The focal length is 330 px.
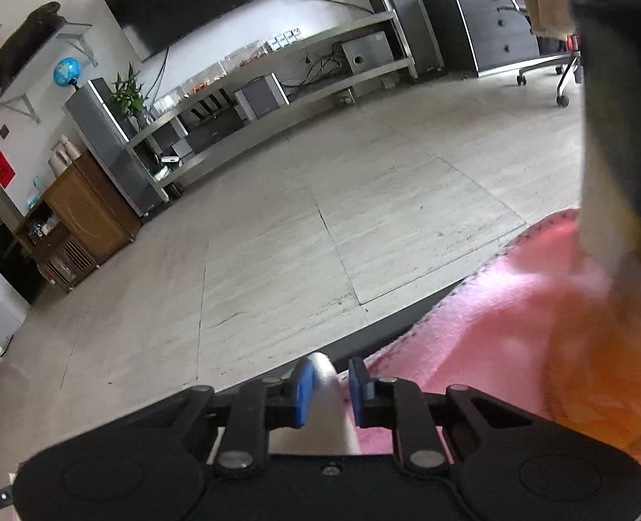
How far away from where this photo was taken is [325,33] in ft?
4.609

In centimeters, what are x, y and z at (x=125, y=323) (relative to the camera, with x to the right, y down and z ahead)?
(-75.2, 22.5, 108.4)

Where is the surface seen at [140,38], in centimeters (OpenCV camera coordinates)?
(-100.4, -125.9, 130.2)

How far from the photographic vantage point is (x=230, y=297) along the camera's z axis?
899 millimetres

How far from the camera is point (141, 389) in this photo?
2.567 feet

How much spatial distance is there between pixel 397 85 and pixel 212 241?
1.407 metres

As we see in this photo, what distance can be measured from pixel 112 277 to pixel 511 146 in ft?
6.157

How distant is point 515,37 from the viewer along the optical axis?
4.157 ft

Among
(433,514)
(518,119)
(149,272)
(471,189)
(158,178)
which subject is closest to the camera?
(433,514)

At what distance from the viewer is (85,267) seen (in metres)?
1.697

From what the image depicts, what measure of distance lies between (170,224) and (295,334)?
118.9cm

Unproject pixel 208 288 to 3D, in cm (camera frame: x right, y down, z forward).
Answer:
(-35.1, 8.3, 98.5)

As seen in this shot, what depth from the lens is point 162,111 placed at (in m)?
1.560

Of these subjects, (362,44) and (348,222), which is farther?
(362,44)

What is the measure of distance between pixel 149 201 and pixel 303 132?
0.983 metres

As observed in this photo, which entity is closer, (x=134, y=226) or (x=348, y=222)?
(x=348, y=222)

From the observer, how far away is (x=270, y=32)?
1490 mm

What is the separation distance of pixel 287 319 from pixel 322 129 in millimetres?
1193

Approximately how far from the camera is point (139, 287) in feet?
4.073

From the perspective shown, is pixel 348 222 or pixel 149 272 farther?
pixel 149 272

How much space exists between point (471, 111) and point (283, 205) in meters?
0.864

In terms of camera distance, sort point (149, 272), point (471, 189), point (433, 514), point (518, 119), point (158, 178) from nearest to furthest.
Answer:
point (433, 514), point (471, 189), point (518, 119), point (149, 272), point (158, 178)

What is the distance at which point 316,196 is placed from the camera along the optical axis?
1.105m
